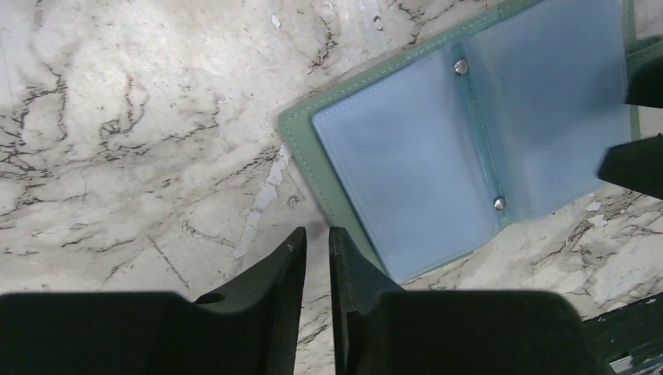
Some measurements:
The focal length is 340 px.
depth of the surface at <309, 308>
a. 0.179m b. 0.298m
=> a.
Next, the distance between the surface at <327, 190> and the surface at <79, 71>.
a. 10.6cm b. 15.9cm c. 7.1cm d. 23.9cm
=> a.
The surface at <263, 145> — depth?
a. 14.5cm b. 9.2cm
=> a.
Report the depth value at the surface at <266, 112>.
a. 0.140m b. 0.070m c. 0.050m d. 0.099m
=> a.
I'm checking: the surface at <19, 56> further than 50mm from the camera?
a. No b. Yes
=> b.
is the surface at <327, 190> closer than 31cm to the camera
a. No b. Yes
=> b.
